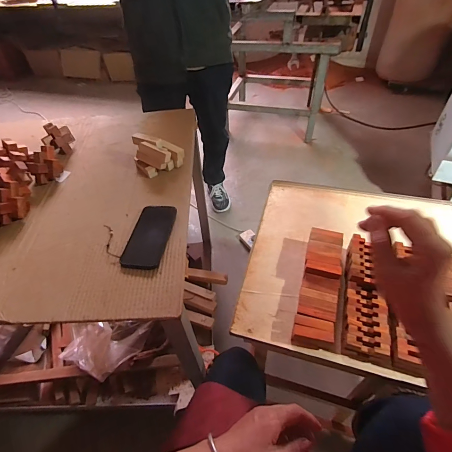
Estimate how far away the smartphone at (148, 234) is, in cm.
61.9
